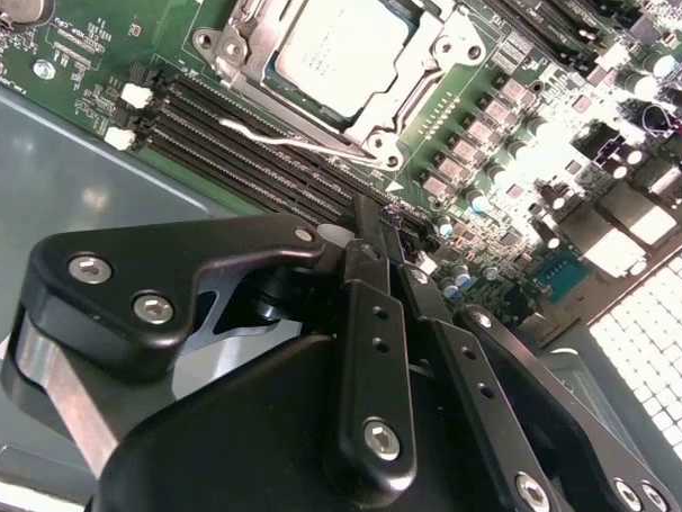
sensor-to-silvery cpu cover seen at (243, 24) distance ... 17 centimeters.
deeper object, point (225, 195) vs point (383, 66) ... Point (225, 195).
dist the silvery cpu cover seen at (243, 24) to point (105, 210) ... 11 centimeters.
viewer distance to point (528, 143) ... 20 centimeters.
d(point (383, 66), point (292, 436)) ... 15 centimeters.
point (292, 436) or point (331, 160) in front ... Point (292, 436).
depth at point (105, 210) ... 21 centimeters.
camera range to point (433, 491) ... 7 centimeters.
